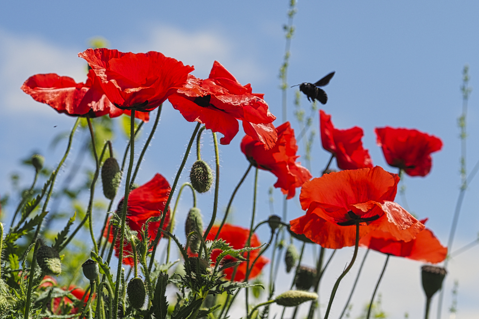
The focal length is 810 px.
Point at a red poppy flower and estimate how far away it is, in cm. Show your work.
Position in the image: (353, 208)
Endpoints: (290, 221), (423, 224)
Apparent size = sqrt((423 - 290)**2 + (224 - 221)**2) = 133 px
Actual size ~ 7.0 cm
Distance from the camera = focal length * actual size / apparent size = 810 * 7.0 / 133 = 42.6 cm
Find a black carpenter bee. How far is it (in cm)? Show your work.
Position in the image: (316, 90)
Endpoints: (304, 93), (333, 74)
Apparent size = sqrt((333 - 304)**2 + (93 - 74)**2) = 35 px
Actual size ~ 2.3 cm
Distance from the camera = focal length * actual size / apparent size = 810 * 2.3 / 35 = 53.2 cm
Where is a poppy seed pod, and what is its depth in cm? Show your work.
Position in the image: (294, 298)
Endpoints: (274, 300), (317, 295)
Apparent size = sqrt((317 - 274)**2 + (300 - 295)**2) = 43 px
Actual size ~ 2.2 cm
Distance from the camera = focal length * actual size / apparent size = 810 * 2.2 / 43 = 41.4 cm
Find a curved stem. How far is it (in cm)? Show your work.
Position in the image: (169, 197)
Endpoints: (148, 270), (198, 122)
Apparent size = sqrt((198 - 148)**2 + (270 - 122)**2) = 156 px
Actual size ~ 7.7 cm
Distance from the camera = focal length * actual size / apparent size = 810 * 7.7 / 156 = 40.0 cm
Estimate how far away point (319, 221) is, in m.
0.439
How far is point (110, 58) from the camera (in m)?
0.390
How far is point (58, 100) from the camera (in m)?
0.463
